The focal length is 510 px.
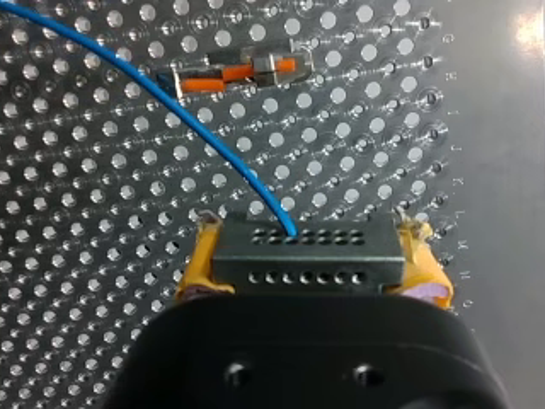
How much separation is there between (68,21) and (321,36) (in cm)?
14.6

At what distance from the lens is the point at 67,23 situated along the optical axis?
12.24 inches

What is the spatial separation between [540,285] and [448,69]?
15.6cm

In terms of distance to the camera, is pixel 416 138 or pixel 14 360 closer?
pixel 416 138

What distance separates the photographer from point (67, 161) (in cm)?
33.5

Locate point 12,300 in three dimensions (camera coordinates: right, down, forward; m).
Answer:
(-0.181, 0.067, 0.373)

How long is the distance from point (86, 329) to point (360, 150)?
0.23m

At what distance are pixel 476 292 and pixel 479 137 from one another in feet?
0.34

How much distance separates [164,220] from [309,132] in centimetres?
11.2

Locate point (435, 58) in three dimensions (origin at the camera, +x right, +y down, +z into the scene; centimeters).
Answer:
(9.7, -8.7, 30.2)

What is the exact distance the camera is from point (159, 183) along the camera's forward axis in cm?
33.3

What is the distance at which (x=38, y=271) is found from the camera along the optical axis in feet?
1.19

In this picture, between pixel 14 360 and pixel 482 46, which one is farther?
pixel 14 360

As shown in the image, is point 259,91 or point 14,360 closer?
point 259,91

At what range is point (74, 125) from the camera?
328 millimetres

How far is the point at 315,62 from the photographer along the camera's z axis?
12.13 inches

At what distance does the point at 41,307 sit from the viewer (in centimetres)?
37.1

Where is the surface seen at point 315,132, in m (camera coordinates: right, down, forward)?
(0.026, -0.044, 0.311)

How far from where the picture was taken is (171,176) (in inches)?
12.99

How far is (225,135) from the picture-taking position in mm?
317

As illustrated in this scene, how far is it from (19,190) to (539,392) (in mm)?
381
